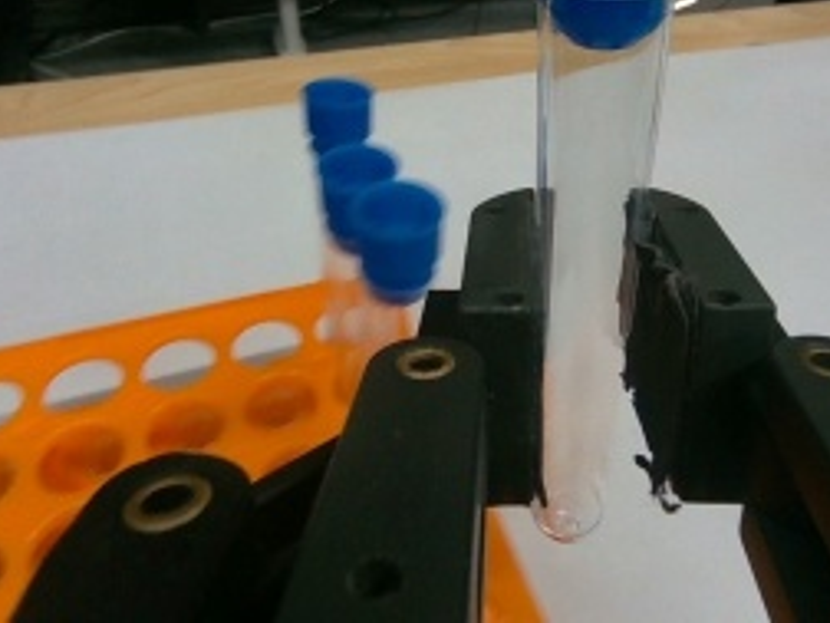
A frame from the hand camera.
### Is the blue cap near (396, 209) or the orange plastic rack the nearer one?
The blue cap.

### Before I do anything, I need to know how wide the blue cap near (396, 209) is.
0.014 m.

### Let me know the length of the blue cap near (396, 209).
0.022 m.

